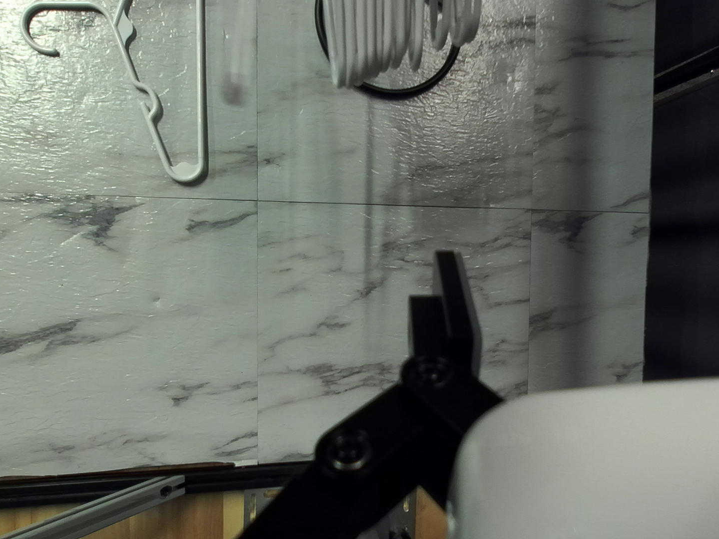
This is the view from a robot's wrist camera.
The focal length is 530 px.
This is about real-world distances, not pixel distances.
From the point at (283, 168) to the point at (506, 334) it is 0.313 m.
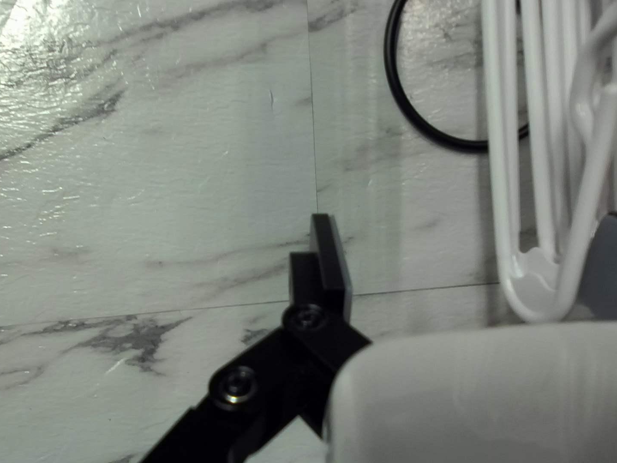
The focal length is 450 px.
From the point at (433, 365) to the point at (444, 362) it is 0.002 m.
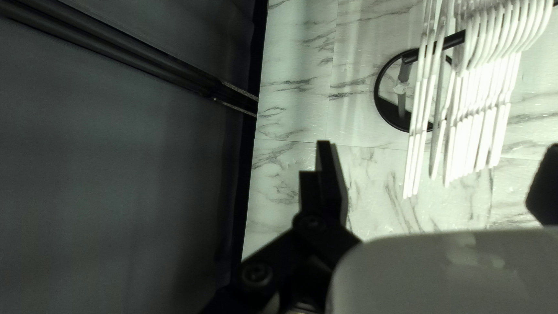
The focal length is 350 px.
From the point at (356, 70) to the point at (531, 96) it is 0.308 m.
